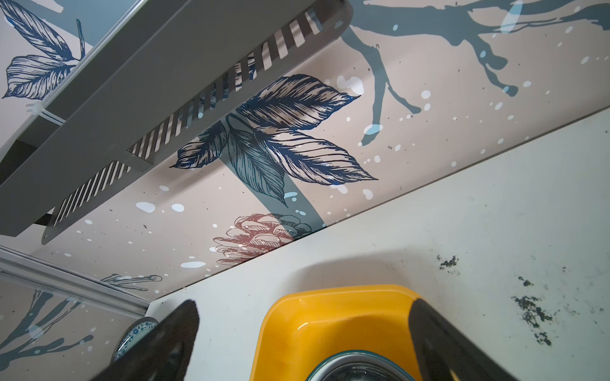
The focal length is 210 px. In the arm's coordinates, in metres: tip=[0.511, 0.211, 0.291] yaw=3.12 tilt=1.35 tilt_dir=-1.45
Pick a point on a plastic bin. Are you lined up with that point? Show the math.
Plastic bin: at (329, 316)
Going straight down, the gripper lands: below the picture
Offset right in the picture ≈ -0.104 m
Offset up in the picture ≈ 0.091 m
Picture right, in the arm's axes = (cos(yaw), sin(yaw)) = (cos(3.12), sin(3.12)) = (-1.000, 0.022)
Picture up, in the arm's axes = (-sin(yaw), cos(yaw)) = (-0.022, -1.000)
Move = offset right × picture right + offset up × picture up = -0.104 × (-1.000, 0.022) + 0.091 × (-0.022, -1.000) = (0.102, -0.093) m
New position = tip + move = (0.511, 0.211) + (0.102, -0.093) = (0.613, 0.118) m
Distance to move = √(0.102² + (-0.093)²) = 0.138 m
Lined up (within 0.02 m)? 0.138 ≥ 0.02, so no
